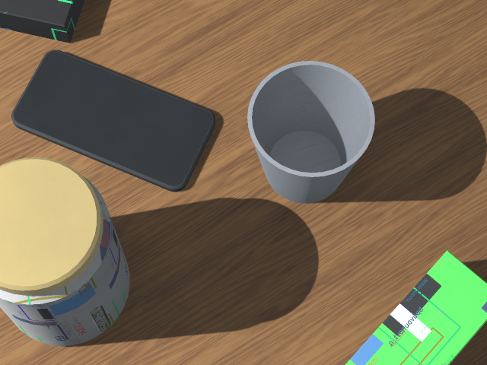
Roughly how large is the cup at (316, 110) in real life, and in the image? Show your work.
Real size ~ 9.2 cm
Edges: (266, 177), (346, 72)
Apparent size = sqrt((346 - 266)**2 + (177 - 72)**2) = 132 px
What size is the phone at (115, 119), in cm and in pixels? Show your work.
Real size ~ 14.3 cm
Edges: (28, 83), (200, 155)
Apparent size = sqrt((200 - 28)**2 + (155 - 83)**2) = 186 px
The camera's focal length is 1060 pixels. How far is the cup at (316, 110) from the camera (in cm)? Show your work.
Depth = focal length * real size / apparent size = 1060 * 9.2 / 132 = 73.9 cm
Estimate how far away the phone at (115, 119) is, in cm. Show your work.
Depth = focal length * real size / apparent size = 1060 * 14.3 / 186 = 81.5 cm
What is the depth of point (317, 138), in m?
0.786
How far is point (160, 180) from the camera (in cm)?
77.0
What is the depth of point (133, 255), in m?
0.758
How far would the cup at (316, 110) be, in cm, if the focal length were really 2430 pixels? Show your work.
Depth = focal length * real size / apparent size = 2430 * 9.2 / 132 = 169.4 cm
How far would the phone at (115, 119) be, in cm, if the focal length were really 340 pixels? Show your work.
Depth = focal length * real size / apparent size = 340 * 14.3 / 186 = 26.1 cm
